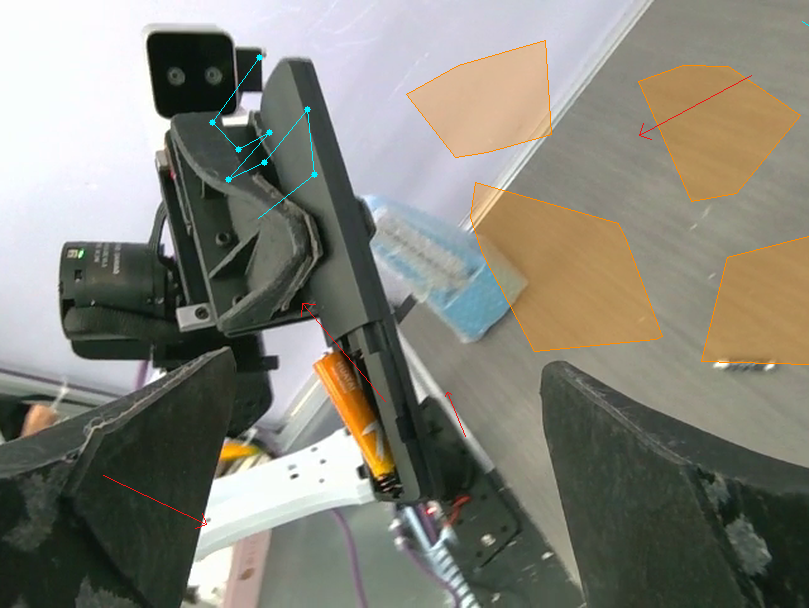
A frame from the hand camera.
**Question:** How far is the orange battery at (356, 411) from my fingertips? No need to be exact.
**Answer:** Around 32 mm to the orange battery at (356, 411).

